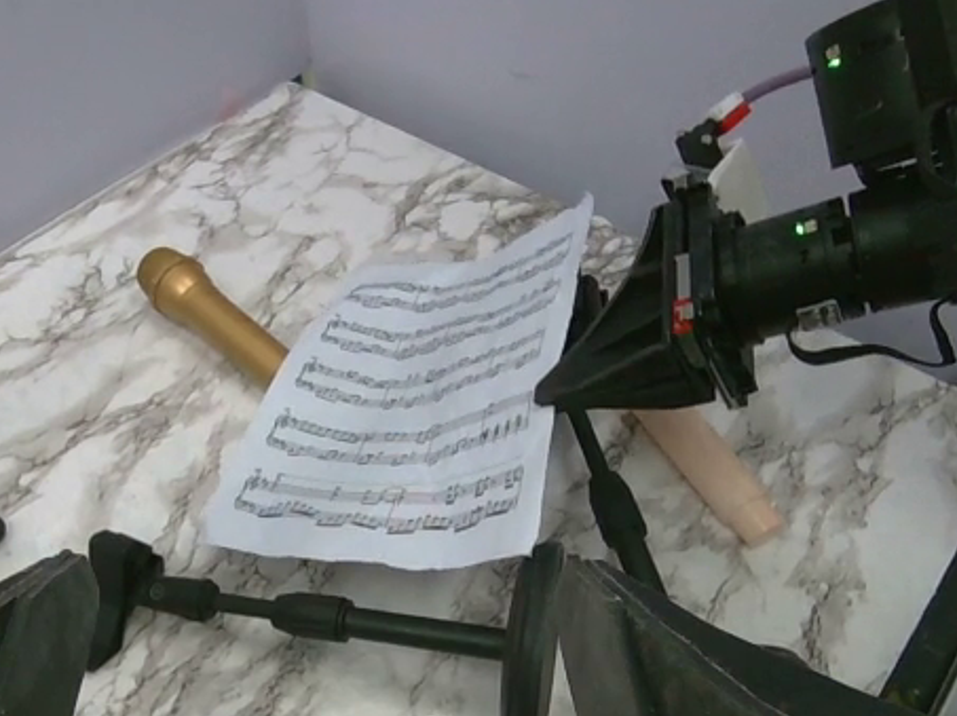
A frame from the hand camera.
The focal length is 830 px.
<question>Is the target, the white page, left or right of where the fingers are?</question>
<answer>Right</answer>
<question>What's the depth to the white page?</question>
<answer>0.518 m</answer>
